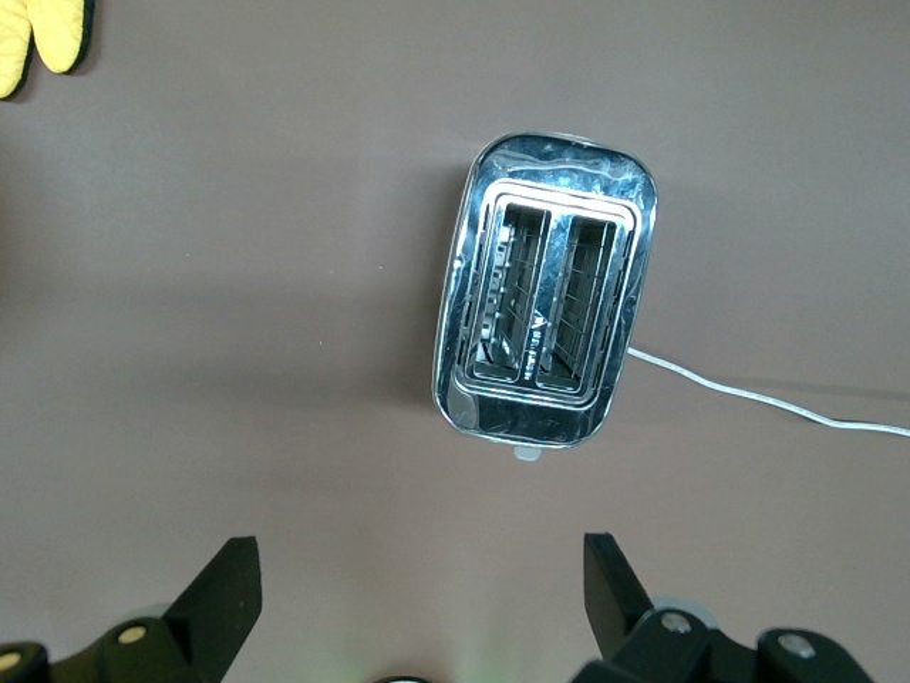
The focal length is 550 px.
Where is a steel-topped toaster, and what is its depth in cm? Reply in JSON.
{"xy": [549, 327], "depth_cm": 44.7}
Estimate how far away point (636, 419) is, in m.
0.647
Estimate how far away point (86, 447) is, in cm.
63.7
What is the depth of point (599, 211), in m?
0.424
